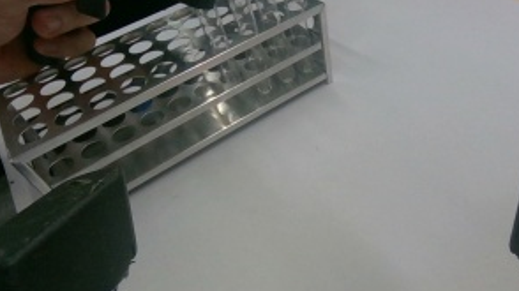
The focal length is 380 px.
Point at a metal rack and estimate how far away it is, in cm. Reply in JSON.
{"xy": [127, 108], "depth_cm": 25.2}
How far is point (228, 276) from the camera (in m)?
0.233
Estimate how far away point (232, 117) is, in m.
0.311
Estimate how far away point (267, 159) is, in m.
0.295
